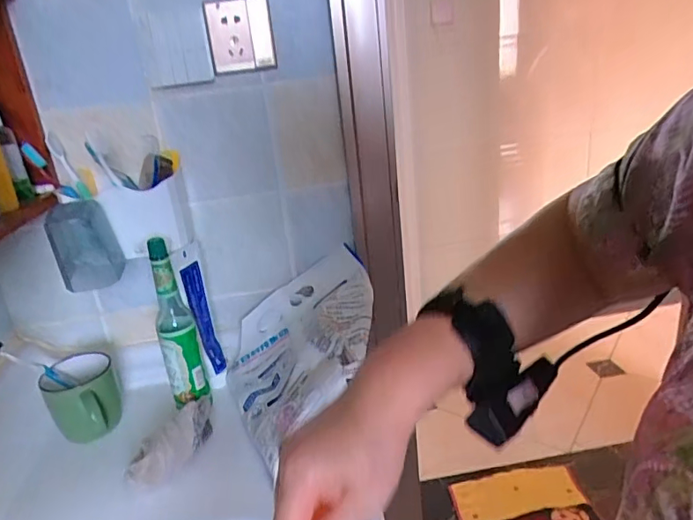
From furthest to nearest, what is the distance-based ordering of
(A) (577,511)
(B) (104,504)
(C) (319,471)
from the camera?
(A) (577,511), (B) (104,504), (C) (319,471)

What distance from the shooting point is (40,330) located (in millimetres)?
737

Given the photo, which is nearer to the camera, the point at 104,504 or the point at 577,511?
the point at 104,504

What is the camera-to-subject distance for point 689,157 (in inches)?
9.60

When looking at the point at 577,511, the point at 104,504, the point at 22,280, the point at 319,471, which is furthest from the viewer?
the point at 577,511

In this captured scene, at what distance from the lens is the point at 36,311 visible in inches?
28.63

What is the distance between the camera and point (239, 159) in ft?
2.271

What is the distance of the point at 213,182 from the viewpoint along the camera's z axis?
702 millimetres

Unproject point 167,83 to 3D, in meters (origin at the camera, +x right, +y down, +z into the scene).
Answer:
(-0.222, -0.219, 0.620)

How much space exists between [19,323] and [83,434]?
22.0 cm

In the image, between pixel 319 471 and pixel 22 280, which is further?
pixel 22 280

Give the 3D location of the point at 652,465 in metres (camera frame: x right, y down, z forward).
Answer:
(0.130, 0.088, 0.222)

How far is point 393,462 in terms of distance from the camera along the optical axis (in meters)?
0.298

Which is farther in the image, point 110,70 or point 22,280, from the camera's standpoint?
point 22,280

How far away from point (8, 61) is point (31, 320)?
1.176 feet

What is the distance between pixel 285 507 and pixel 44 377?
1.566ft

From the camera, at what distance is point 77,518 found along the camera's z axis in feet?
1.944

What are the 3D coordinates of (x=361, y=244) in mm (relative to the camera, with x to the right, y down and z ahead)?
(34, -36, 1197)

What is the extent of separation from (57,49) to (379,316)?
1042 mm

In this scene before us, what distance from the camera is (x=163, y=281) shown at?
0.602 meters

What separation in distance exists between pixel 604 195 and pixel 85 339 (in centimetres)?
73.2

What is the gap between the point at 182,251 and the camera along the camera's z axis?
652 millimetres

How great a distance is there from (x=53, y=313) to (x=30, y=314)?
3.0cm
